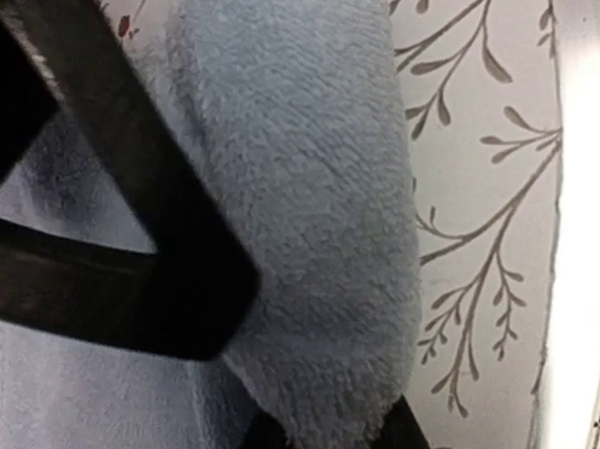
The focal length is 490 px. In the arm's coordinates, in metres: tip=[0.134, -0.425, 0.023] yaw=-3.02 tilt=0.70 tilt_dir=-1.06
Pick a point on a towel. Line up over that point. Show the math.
Towel: at (269, 76)
Spot straight below the gripper: (334, 405)
Gap right in the image ≈ -0.011 m
Gap up in the image ≈ 0.069 m
Image right, in the arm's axes = (cos(yaw), sin(yaw)) = (cos(-3.02), sin(-3.02)) = (-0.993, -0.121)
Image up, in the arm's axes = (-sin(yaw), cos(yaw)) = (0.121, -0.993)
Move = gap right × image right + gap up × image up = -0.011 × (-0.993, -0.121) + 0.069 × (0.121, -0.993) = (0.019, -0.067) m
Goal = tip + move = (0.134, -0.425) + (0.019, -0.067) = (0.153, -0.492) m
Length of the move = √(0.019² + (-0.067)²) = 0.070 m
Lined up to begin with (within 0.02 m)? 0.070 ≥ 0.02, so no
